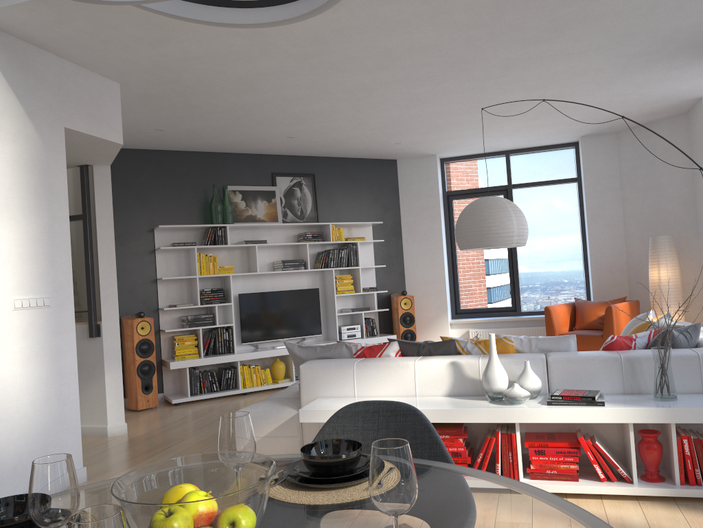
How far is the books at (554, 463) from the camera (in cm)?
350.1
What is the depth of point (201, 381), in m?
7.121
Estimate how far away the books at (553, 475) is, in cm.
350.8
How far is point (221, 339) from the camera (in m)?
7.375
